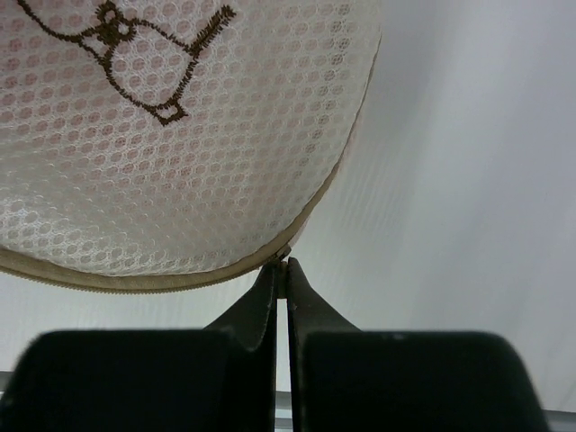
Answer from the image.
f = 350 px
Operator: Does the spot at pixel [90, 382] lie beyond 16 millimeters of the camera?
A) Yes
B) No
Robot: A
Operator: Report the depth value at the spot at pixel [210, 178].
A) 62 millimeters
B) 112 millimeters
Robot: B
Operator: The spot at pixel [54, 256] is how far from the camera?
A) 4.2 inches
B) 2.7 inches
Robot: A
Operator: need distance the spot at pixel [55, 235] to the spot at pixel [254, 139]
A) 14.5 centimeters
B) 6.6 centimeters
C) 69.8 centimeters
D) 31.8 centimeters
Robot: B
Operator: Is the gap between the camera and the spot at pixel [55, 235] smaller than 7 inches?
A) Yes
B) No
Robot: A
